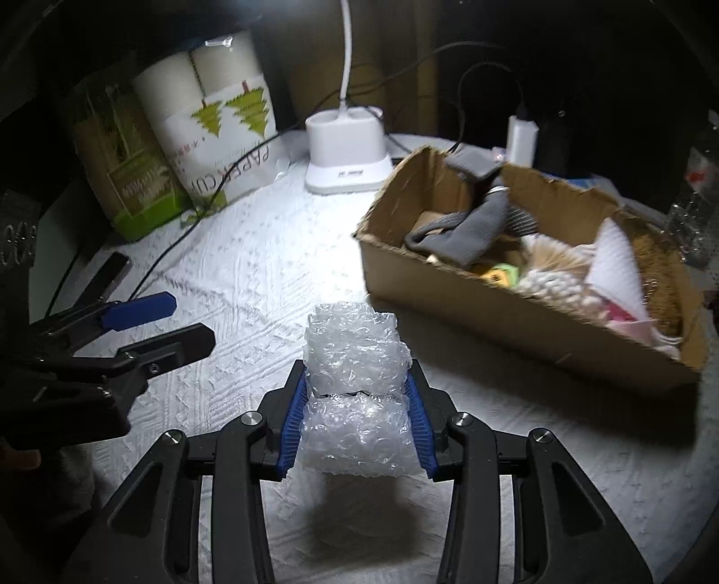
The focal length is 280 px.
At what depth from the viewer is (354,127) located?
27.3 centimetres

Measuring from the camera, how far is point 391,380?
9.9 centimetres

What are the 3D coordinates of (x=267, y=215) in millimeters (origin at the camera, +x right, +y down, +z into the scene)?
(-97, -85, 285)

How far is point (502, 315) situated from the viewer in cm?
13.2

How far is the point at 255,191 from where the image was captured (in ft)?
1.049

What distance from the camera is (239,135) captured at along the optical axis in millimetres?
257

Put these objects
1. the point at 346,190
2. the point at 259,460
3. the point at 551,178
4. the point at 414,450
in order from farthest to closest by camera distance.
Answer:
the point at 346,190 > the point at 551,178 > the point at 414,450 > the point at 259,460

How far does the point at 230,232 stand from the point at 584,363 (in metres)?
0.337

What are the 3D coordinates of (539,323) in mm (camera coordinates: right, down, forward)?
(94, 15, 119)

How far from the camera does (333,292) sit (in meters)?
0.212

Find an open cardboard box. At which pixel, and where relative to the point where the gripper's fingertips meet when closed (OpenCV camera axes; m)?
(494, 315), offset (0.075, -0.025, 0.008)

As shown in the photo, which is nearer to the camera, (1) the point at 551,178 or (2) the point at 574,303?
(2) the point at 574,303

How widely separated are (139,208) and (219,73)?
8.06 inches

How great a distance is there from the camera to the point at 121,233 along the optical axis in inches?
11.23

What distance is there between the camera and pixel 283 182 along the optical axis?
326 mm

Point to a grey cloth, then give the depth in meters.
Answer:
[472, 225], 0.164 meters

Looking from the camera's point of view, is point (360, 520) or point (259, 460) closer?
point (259, 460)

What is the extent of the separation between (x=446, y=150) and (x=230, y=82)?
0.935 ft

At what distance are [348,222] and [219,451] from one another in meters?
0.231
